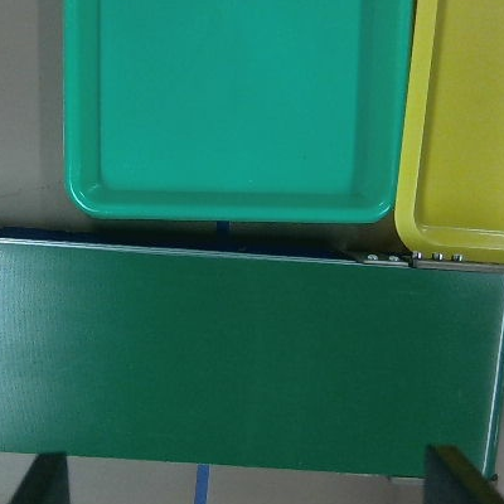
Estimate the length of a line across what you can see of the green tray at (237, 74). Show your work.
Actual size ≈ 24.9 cm
Opposite edges: (64, 85), (405, 85)
Size in the image = 405 - 64 = 341 px
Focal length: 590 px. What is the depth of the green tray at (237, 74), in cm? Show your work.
Depth = focal length · actual size / size in the image = 590 · 24.9 / 341 = 43.1 cm
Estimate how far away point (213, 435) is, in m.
0.417
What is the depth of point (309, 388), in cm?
41.3
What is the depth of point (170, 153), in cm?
45.8
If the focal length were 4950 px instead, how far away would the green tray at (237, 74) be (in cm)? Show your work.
Depth = focal length · actual size / size in the image = 4950 · 24.9 / 341 = 361.5 cm
